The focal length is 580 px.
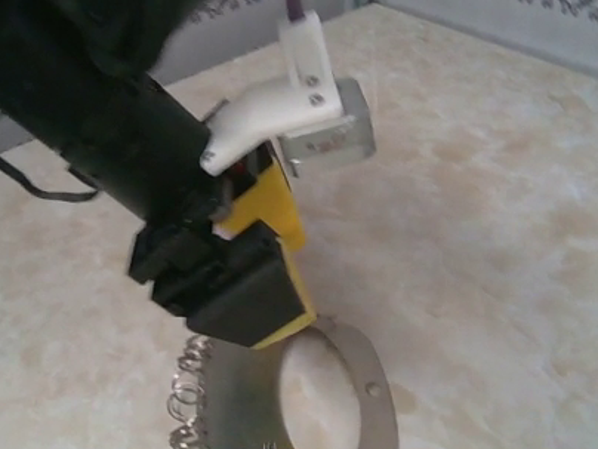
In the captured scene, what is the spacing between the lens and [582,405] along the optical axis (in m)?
0.341

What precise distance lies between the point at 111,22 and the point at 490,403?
29.0cm

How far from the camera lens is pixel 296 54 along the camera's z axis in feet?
0.886

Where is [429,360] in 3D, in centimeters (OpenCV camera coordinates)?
(8.4, 8.8, 37.6)

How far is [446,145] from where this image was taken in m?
0.565

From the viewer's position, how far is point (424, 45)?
2.437 feet

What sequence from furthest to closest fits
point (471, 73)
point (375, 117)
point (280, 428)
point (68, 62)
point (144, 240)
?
point (471, 73), point (375, 117), point (280, 428), point (144, 240), point (68, 62)

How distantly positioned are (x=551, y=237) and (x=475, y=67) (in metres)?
0.295

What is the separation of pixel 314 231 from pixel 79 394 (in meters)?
0.222

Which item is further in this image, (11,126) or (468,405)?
(11,126)

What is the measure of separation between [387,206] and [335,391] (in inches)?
7.51

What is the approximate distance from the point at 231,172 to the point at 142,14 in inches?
3.54

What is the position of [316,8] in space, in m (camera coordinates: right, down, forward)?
(0.024, -0.324, 0.900)

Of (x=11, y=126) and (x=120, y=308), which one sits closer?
(x=120, y=308)

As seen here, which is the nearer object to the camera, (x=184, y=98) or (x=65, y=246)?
(x=65, y=246)

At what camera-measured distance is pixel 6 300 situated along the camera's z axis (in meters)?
0.460

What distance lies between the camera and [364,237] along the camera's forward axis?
47.5cm

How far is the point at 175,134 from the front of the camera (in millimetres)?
266

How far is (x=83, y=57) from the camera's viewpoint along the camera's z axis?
0.232 metres

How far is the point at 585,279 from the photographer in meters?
0.417

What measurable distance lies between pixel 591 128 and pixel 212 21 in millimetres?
502

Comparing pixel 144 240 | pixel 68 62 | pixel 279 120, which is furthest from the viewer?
pixel 144 240

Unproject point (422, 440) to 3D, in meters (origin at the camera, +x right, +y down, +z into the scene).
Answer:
(0.072, 0.125, 0.333)
